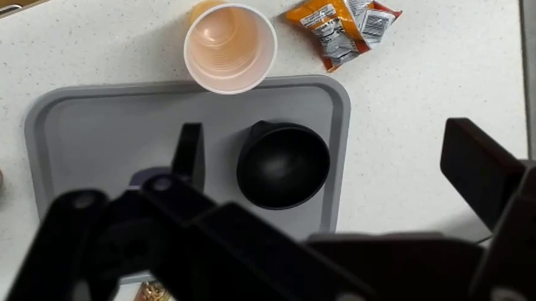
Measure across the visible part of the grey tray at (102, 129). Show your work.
Actual size: about 41.3 cm
Edge pixels: (31, 170), (344, 155)
Size in pixels = sqrt((344 - 31)^2 + (170 - 155)^2) = 313 px
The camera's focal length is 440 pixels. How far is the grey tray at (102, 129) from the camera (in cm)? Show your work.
Distance from the camera = focal length * actual size / size in pixels = 440 * 41.3 / 313 = 58.1 cm
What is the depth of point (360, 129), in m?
0.64
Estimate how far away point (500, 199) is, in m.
0.12
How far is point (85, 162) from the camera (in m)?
0.57
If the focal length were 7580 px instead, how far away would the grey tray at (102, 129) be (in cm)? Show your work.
Distance from the camera = focal length * actual size / size in pixels = 7580 * 41.3 / 313 = 1000.2 cm
